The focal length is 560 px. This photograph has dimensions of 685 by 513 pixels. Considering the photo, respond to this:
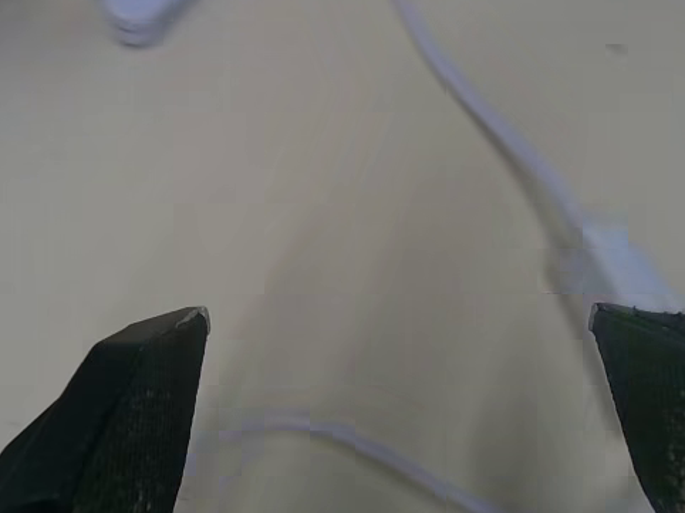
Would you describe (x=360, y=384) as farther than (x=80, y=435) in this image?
Yes

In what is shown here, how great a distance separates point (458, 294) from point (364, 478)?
0.064m

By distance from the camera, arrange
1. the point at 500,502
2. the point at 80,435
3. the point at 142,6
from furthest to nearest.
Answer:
the point at 142,6 > the point at 500,502 > the point at 80,435

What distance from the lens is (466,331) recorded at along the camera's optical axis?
0.171 meters

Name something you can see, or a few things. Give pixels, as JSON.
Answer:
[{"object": "thin white cord", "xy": [493, 124]}]

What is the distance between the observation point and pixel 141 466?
7.1cm

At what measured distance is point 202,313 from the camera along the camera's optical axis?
10.6 centimetres

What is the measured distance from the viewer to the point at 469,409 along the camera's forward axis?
0.516 feet

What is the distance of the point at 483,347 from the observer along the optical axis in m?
0.167

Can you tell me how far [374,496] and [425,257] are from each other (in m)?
0.077

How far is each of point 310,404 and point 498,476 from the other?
56 mm

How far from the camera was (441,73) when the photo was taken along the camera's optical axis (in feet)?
0.730

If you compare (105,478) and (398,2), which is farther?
(398,2)

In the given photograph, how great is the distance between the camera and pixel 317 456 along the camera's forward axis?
154 millimetres

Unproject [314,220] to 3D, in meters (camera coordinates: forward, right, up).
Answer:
(0.198, -0.010, 0.012)

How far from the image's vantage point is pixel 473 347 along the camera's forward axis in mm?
168

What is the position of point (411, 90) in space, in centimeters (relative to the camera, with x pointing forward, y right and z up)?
(22.1, 2.7, 6.5)

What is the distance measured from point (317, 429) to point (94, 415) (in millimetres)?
101
